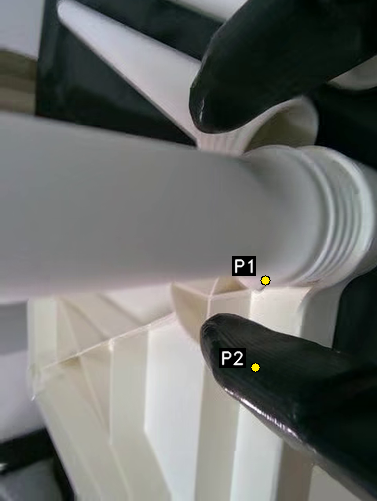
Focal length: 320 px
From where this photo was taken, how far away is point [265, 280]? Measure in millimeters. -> 94
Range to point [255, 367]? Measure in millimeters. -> 66
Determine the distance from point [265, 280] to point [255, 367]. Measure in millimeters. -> 33
